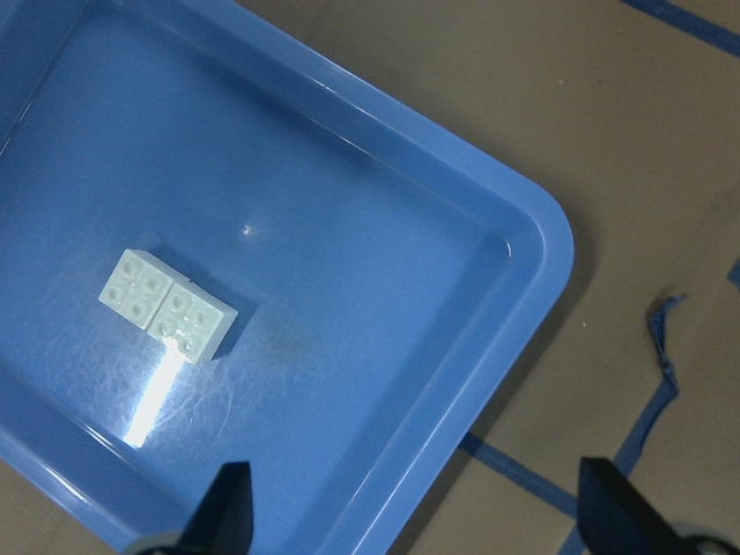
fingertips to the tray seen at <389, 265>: 138 mm.
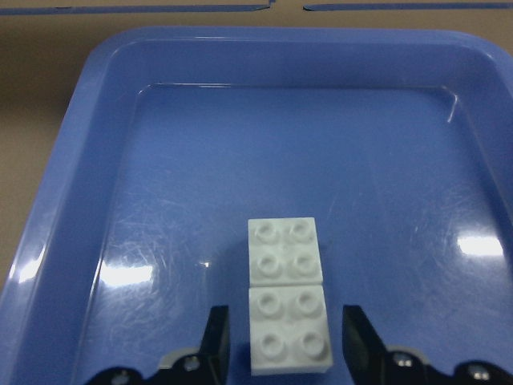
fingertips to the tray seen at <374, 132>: 137 mm.
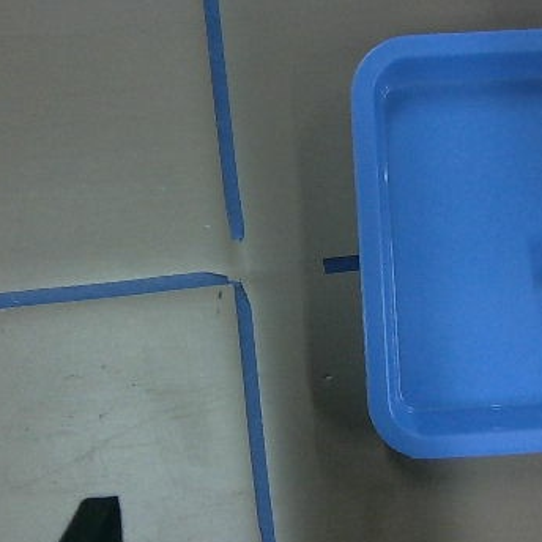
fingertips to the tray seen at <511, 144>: 374 mm.
